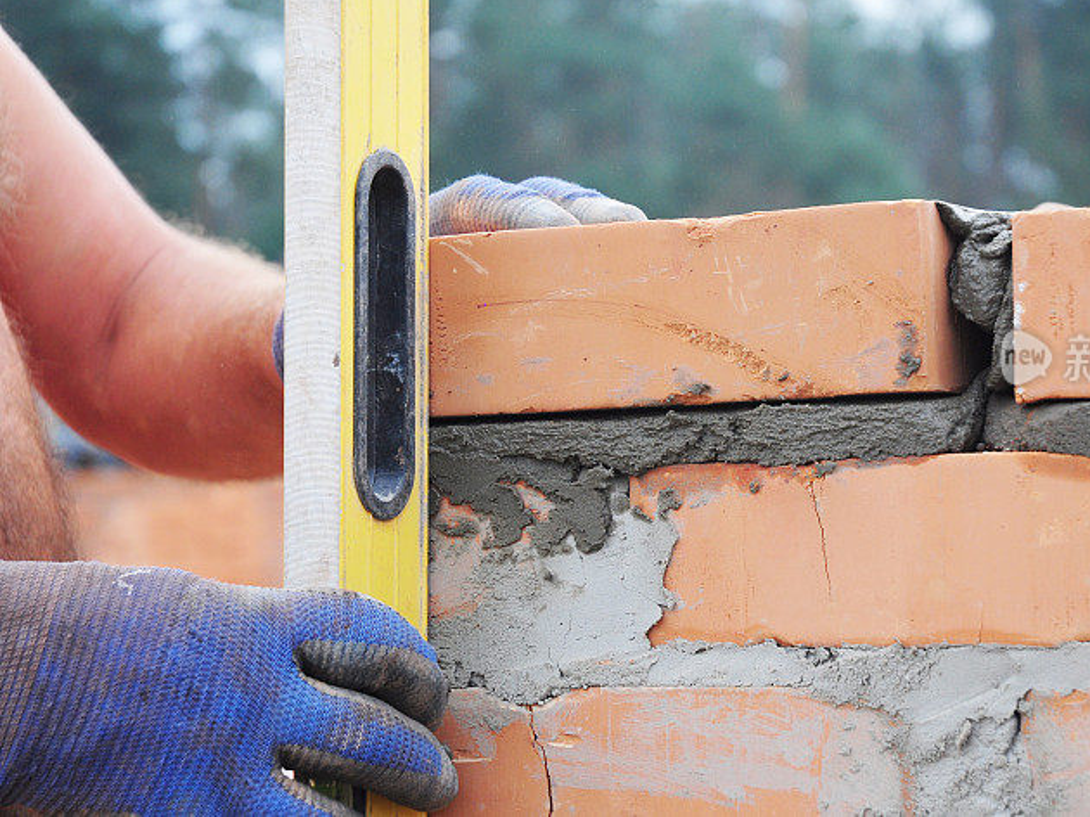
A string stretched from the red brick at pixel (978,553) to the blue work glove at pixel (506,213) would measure 231 millimetres.
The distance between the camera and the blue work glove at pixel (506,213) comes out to 797 millimetres.
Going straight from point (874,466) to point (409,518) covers 172 millimetres.
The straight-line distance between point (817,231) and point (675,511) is 118 millimetres.
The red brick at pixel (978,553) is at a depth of 719 millimetres.
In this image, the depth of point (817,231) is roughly 739 millimetres.
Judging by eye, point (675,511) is 754 millimetres from the camera.
